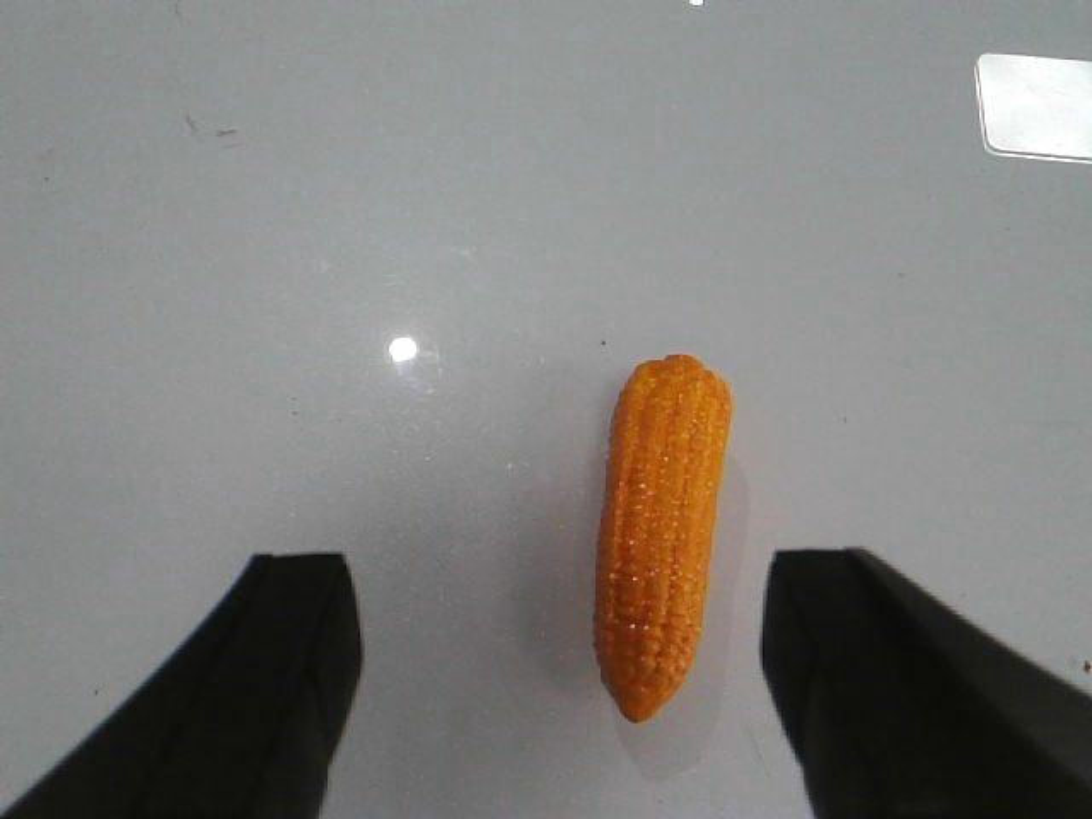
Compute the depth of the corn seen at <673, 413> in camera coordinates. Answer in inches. About 12.5 inches
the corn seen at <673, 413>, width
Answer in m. About 0.040 metres
